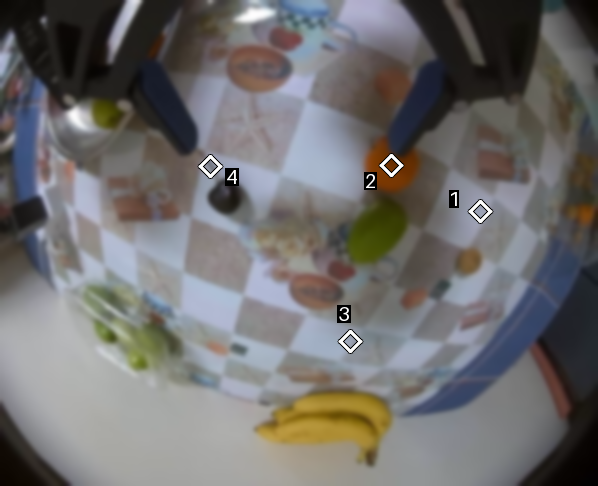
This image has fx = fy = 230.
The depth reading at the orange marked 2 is 13.6 centimetres.
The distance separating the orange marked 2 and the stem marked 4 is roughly 13.9 centimetres.
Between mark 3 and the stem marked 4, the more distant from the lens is mark 3.
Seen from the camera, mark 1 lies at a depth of 17.3 centimetres.
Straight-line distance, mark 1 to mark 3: 20.0 centimetres.
